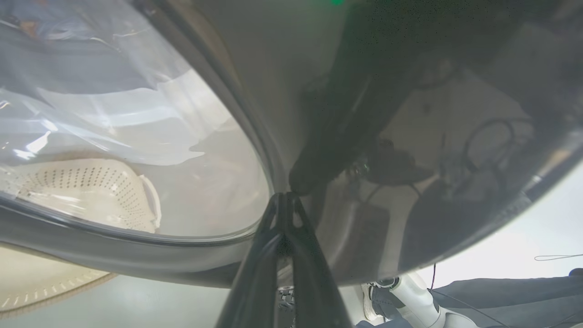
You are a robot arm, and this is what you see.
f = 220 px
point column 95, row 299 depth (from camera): 0.432 m
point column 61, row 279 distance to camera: 0.416 m
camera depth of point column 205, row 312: 0.553 m
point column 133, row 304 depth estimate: 0.470 m
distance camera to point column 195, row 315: 0.537 m
